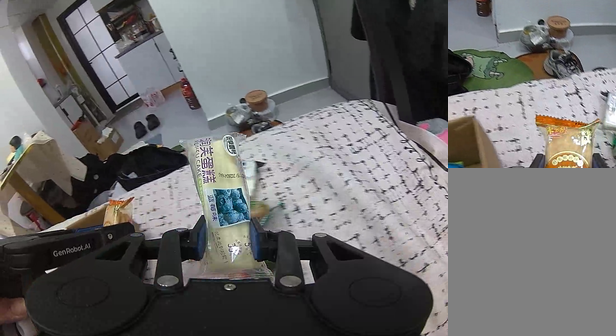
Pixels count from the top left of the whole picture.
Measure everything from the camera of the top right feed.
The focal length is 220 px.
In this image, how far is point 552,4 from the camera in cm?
128.7

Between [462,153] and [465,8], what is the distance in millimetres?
1772

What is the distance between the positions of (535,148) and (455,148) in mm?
120

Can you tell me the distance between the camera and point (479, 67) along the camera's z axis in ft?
3.865

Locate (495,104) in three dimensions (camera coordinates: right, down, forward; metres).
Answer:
(-0.063, 0.034, 0.365)

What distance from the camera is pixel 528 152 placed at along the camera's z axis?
0.306 metres

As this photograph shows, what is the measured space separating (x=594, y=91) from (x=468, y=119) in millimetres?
242

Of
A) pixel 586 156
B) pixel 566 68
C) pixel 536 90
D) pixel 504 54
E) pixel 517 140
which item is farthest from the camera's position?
pixel 504 54

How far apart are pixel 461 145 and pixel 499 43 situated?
3.824 feet

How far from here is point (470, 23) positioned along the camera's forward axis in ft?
5.145

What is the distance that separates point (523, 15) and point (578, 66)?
487mm

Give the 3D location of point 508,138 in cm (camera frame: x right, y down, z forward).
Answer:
(-3.8, 8.3, 32.3)

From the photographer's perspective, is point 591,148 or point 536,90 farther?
point 536,90

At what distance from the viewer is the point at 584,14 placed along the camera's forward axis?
1.362 meters

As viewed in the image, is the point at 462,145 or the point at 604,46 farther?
the point at 604,46

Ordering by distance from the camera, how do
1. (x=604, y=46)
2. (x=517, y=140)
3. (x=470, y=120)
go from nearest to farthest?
(x=470, y=120) < (x=517, y=140) < (x=604, y=46)

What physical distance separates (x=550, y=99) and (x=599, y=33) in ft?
4.025

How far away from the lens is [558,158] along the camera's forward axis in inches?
5.38

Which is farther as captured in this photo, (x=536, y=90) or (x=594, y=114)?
(x=536, y=90)

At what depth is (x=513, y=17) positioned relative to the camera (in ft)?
4.316

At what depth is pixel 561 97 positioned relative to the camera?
1.212 feet

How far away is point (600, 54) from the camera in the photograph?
4.242ft

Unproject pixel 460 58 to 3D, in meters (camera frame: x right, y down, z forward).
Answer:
(-0.367, -0.134, 1.055)
